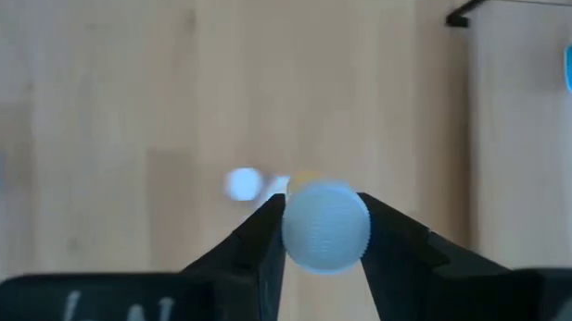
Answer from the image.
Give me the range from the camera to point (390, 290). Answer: 0.074 m
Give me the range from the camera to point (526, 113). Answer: 0.298 m
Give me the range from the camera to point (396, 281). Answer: 0.071 m
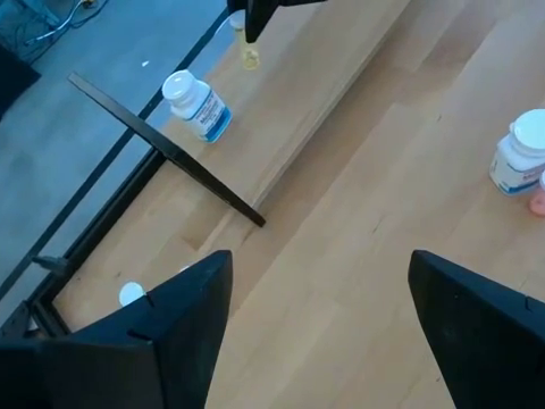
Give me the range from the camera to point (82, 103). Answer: 2.152 m
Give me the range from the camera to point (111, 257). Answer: 0.518 m
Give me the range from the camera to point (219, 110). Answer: 0.445 m
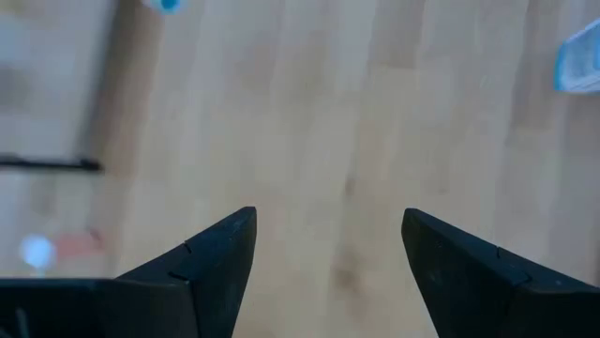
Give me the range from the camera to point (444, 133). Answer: 0.293 m
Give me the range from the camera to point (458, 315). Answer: 0.074 m
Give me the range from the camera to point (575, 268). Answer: 0.269 m
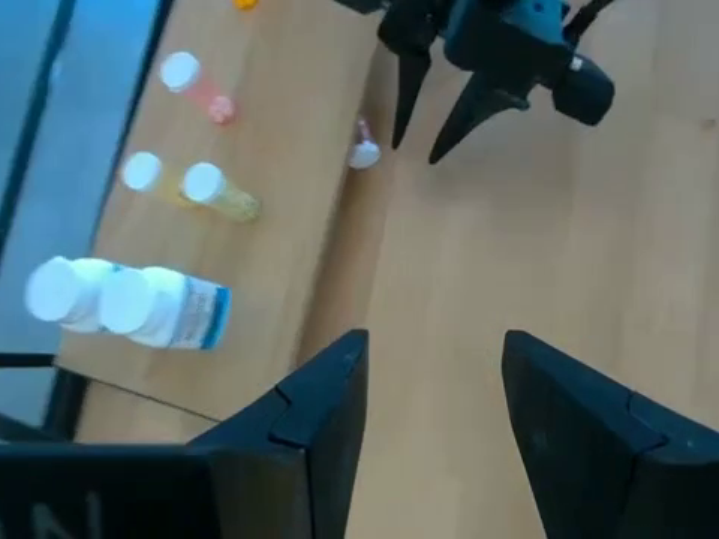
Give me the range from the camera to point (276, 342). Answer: 0.361 m
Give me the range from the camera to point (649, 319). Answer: 0.331 m
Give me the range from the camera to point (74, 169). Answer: 1.588 m
